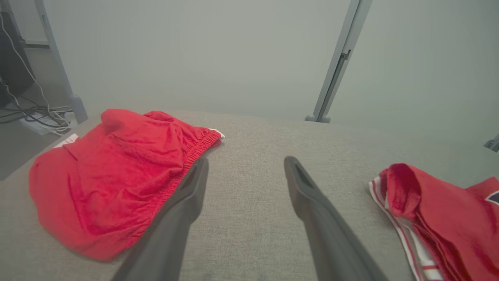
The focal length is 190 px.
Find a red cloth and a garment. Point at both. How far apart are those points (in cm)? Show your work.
Red cloth: pixel (104, 180), depth: about 21.5 cm
Garment: pixel (442, 215), depth: about 19.9 cm
Difference in the image plane: about 37.6 cm
Depth difference = 21.5 - 19.9 = 1.6 cm
Distance = sqrt(difference in the image plane^2 + depth difference^2) = sqrt(37.6^2 + 1.6^2) = 37.6 cm
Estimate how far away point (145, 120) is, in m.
0.265
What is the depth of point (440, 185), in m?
0.221
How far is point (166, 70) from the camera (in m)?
0.695
